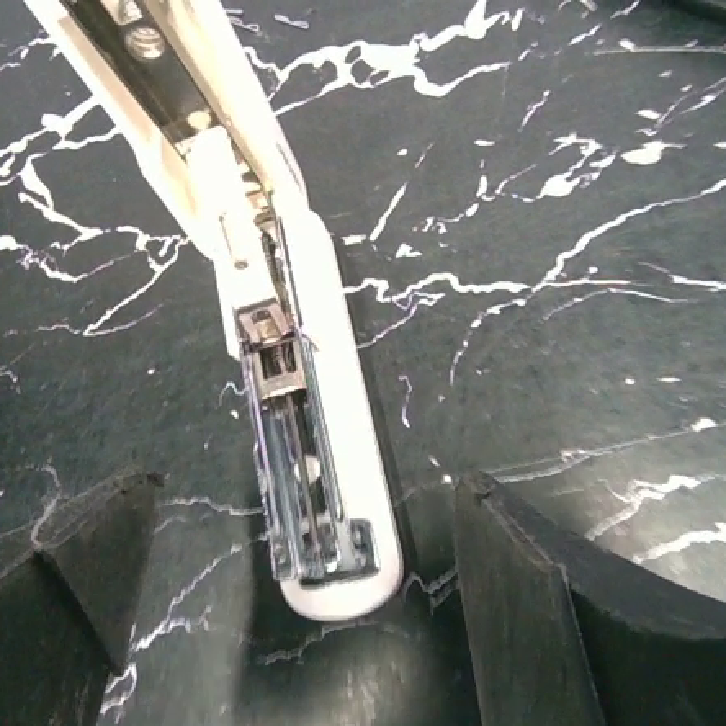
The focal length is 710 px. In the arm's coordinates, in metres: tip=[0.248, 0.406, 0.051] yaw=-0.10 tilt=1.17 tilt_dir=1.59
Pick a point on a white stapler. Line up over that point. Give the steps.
White stapler: pixel (154, 53)
Spot straight below the gripper: (318, 493)
Error right in the picture ≈ -0.016 m
Error up in the picture ≈ 0.078 m
Picture right, in the arm's axes = (cos(yaw), sin(yaw)) = (cos(-0.10), sin(-0.10)) = (0.995, -0.100)
Picture up, in the arm's axes = (-sin(yaw), cos(yaw)) = (0.100, 0.995)
Move = error right * picture right + error up * picture up = -0.016 * (0.995, -0.100) + 0.078 * (0.100, 0.995) = (-0.008, 0.079) m
New position = tip + move = (0.248, 0.406) + (-0.008, 0.079) = (0.240, 0.485) m
Length of the move = sqrt((-0.008)^2 + 0.079^2) = 0.079 m
Lined up to begin with (within 0.02 m)? 0.079 >= 0.02, so no
